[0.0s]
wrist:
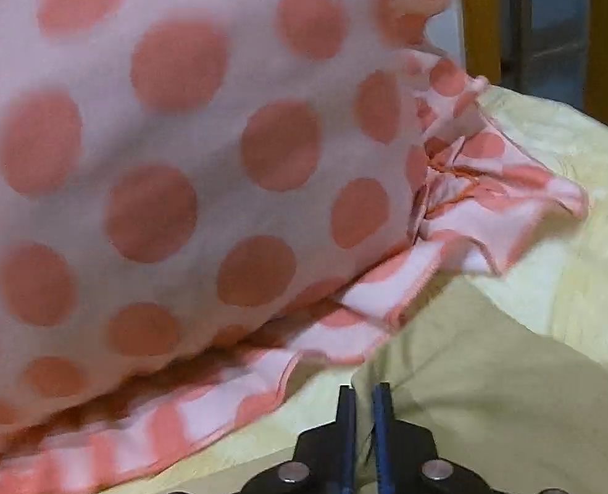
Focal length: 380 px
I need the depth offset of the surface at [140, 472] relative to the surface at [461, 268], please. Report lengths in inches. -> -1
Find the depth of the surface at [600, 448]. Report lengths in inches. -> 3
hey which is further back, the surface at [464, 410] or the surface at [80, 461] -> surface at [80, 461]
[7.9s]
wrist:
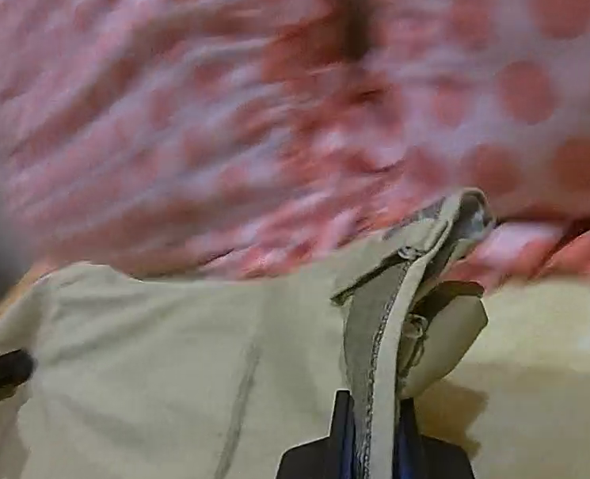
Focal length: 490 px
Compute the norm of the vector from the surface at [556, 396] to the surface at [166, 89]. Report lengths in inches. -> 12
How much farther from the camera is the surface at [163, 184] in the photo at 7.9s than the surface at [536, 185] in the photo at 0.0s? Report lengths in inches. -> 8
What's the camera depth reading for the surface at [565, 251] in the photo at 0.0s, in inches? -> 5
